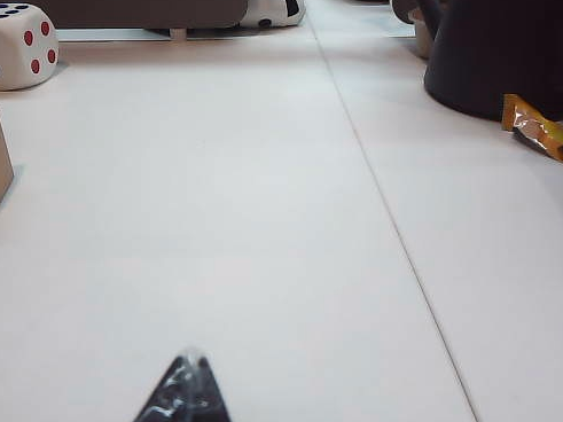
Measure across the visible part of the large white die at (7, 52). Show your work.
Actual size ≈ 10.2 cm
Edges: (7, 4), (7, 90)
Apparent size = 90 - 4 = 86 px
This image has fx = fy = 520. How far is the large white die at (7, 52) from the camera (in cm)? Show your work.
Distance = focal length × actual size / apparent size = 520 × 10.2 / 86 = 61.7 cm
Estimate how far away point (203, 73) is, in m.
0.641
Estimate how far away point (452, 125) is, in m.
0.510
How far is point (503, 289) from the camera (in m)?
0.316
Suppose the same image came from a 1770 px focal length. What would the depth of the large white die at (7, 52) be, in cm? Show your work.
Distance = focal length × actual size / apparent size = 1770 × 10.2 / 86 = 209.9 cm
